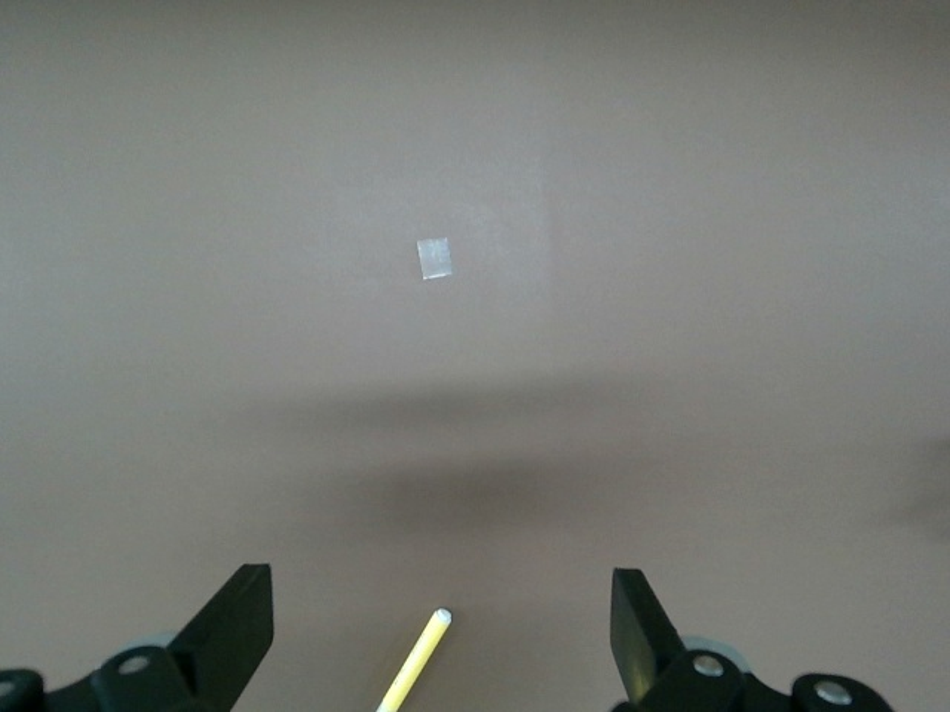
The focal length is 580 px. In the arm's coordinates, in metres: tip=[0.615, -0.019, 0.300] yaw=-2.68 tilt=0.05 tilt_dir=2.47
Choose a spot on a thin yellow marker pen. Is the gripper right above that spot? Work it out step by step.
Thin yellow marker pen: pixel (434, 631)
Going straight down, the gripper lands at: (458, 388)
Offset right in the image ≈ -0.025 m
Offset up in the image ≈ -0.204 m
Image right, in the arm's axes = (cos(yaw), sin(yaw)) = (cos(-2.68), sin(-2.68)) = (-0.895, -0.445)
Image up, in the arm's axes = (-sin(yaw), cos(yaw)) = (0.445, -0.895)
Move = offset right × image right + offset up × image up = -0.025 × (-0.895, -0.445) + (-0.204) × (0.445, -0.895) = (-0.068, 0.194) m
New position = tip + move = (0.615, -0.019) + (-0.068, 0.194) = (0.547, 0.175) m
Distance to move = √((-0.068)² + 0.194²) = 0.206 m
Lined up (within 0.02 m)? 0.206 ≥ 0.02, so no
